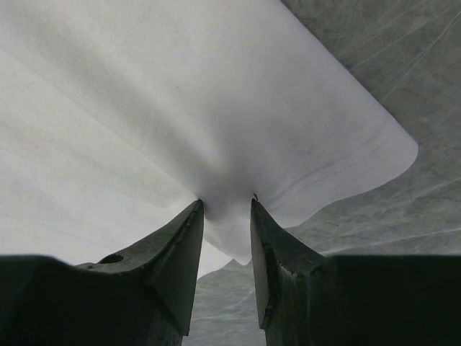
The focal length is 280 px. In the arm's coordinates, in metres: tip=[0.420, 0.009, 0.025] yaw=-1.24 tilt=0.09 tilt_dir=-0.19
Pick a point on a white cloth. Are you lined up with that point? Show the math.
White cloth: pixel (142, 107)
Spot straight below the gripper: (225, 197)
Offset right in the image ~ -0.033 m
Offset up in the image ~ 0.055 m
Image right, in the arm's axes = (cos(yaw), sin(yaw)) = (cos(-1.24), sin(-1.24)) = (0.325, -0.946)
Image up, in the arm's axes = (-sin(yaw), cos(yaw)) = (0.946, 0.325)
Move = offset right * image right + offset up * image up = -0.033 * (0.325, -0.946) + 0.055 * (0.946, 0.325) = (0.041, 0.049) m
New position = tip + move = (0.420, 0.009) + (0.041, 0.049) = (0.461, 0.058) m
Length of the move = sqrt(0.041**2 + 0.049**2) = 0.064 m
Lined up (within 0.02 m)? 0.064 >= 0.02, so no
